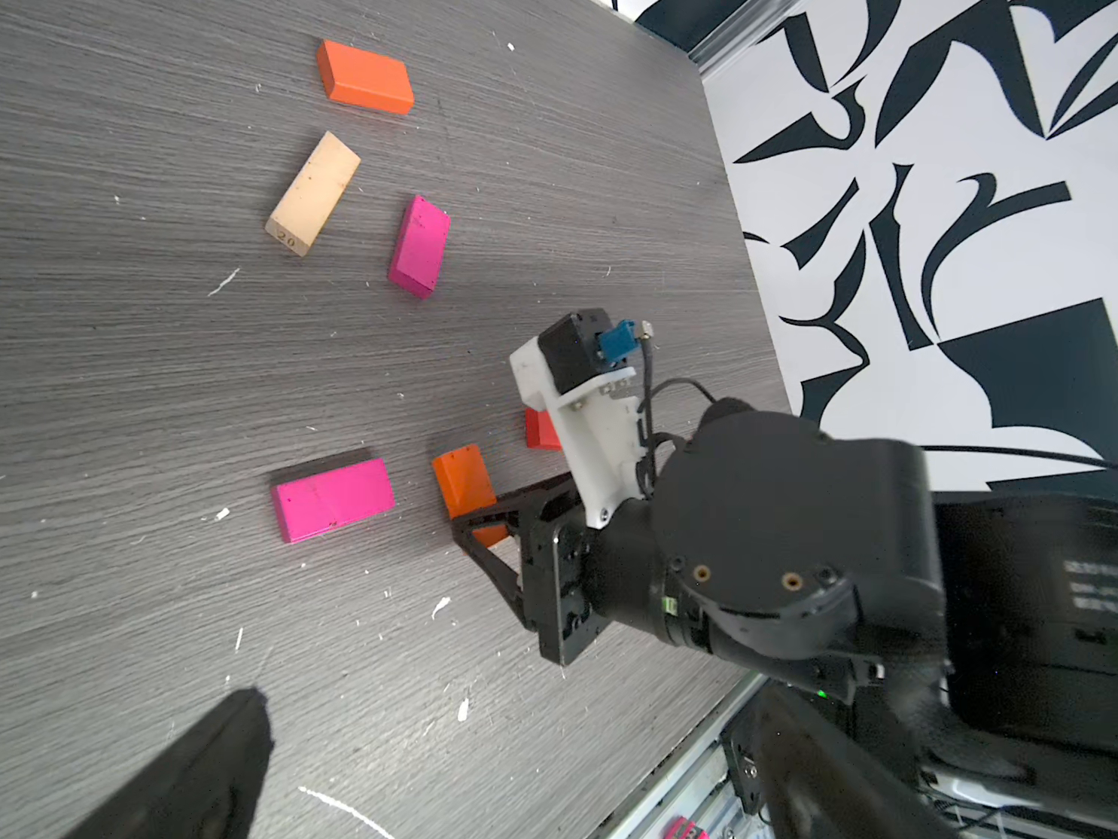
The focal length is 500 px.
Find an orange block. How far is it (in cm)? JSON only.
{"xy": [367, 80], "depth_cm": 33.8}
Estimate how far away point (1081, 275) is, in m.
0.53
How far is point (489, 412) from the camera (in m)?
0.37
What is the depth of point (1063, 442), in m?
0.56
